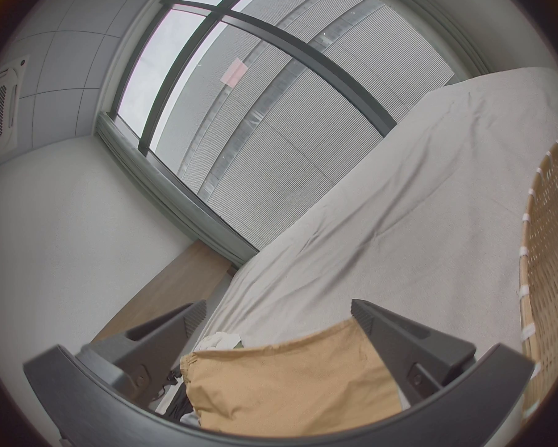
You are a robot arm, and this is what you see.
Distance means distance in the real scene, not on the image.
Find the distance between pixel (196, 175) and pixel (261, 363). 142.9 cm
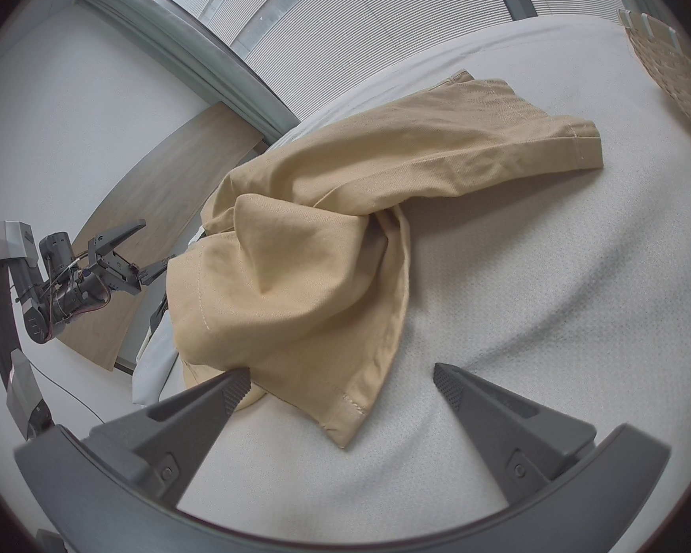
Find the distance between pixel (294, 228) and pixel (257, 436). 12.2 cm
